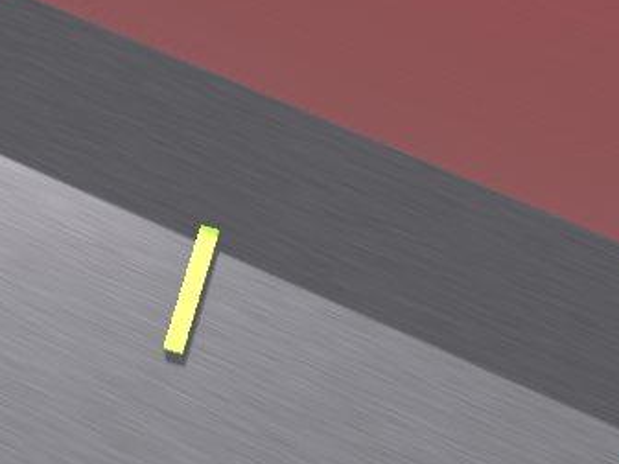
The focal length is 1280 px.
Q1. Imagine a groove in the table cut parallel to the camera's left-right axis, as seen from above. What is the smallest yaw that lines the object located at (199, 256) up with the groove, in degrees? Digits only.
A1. 76

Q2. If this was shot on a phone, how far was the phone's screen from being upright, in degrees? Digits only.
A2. 70

